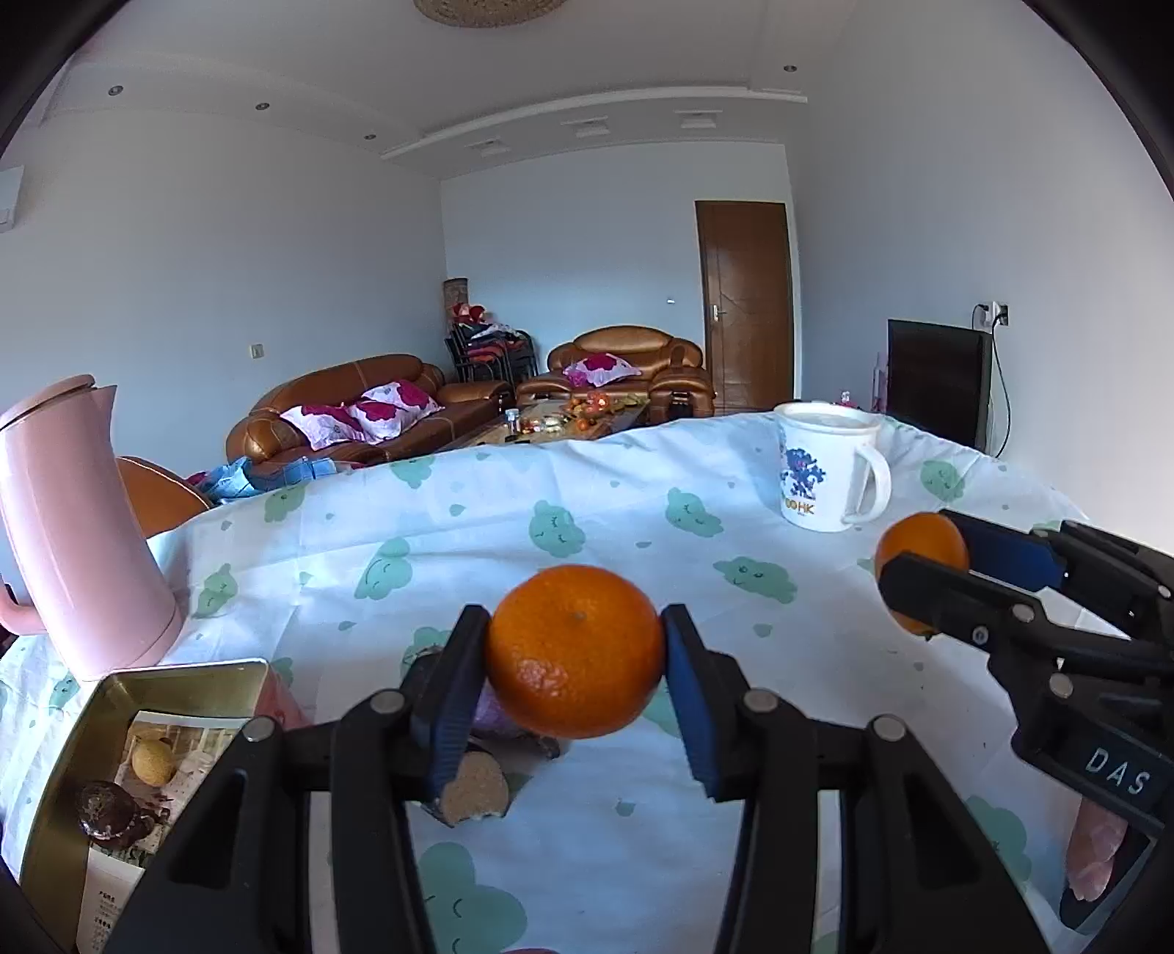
<question>Quick one: depth of the shared tablecloth at 588,500? A rough figure will do. Tell me briefly.</question>
<answer>Somewhere near 40 cm.</answer>
<question>What does the round orange mandarin at 574,650 measure across? A rough figure will do. Tell me briefly.</question>
<answer>I'd say 4 cm.</answer>
<question>From the round orange mandarin at 574,650, how far is the shared tablecloth at 588,500? A rough figure will do. Tell me briefly.</question>
<answer>Somewhere around 30 cm.</answer>
<question>Estimate depth: the round orange mandarin at 574,650. A rough figure will do. Tell me briefly.</question>
<answer>It's about 10 cm away.</answer>
